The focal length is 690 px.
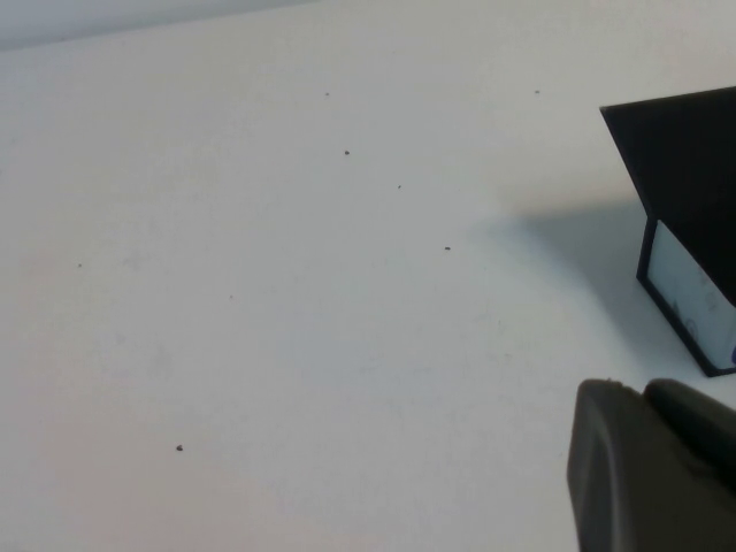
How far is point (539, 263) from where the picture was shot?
0.381 meters

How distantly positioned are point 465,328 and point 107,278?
8.87 inches

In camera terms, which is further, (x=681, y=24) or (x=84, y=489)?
(x=681, y=24)

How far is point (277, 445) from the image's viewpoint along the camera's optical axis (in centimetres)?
31.4

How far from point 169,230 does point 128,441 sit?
17.5 cm

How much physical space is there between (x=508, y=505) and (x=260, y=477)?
0.105 metres

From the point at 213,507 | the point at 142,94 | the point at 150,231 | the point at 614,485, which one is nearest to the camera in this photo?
the point at 614,485

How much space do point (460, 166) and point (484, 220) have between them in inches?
2.58

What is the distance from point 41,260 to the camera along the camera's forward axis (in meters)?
0.458

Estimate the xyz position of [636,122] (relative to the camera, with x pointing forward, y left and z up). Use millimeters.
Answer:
(326, -127, 76)

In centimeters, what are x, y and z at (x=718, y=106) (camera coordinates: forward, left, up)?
(32.9, -16.6, 8.4)

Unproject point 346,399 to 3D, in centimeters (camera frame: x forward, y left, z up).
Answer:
(32.8, 0.8, -5.4)

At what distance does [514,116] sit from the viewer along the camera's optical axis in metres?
0.508

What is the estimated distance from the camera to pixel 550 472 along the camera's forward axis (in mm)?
283

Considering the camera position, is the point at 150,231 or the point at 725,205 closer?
the point at 725,205

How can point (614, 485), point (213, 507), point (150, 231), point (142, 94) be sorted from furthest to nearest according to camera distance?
point (142, 94), point (150, 231), point (213, 507), point (614, 485)

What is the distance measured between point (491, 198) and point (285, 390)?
0.186m

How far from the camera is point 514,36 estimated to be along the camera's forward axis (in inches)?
24.27

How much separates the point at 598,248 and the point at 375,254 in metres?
0.125

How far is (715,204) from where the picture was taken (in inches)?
11.81

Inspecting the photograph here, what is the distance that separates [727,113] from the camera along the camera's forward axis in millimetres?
325

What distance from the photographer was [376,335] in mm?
358

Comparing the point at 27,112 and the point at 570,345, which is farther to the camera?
the point at 27,112
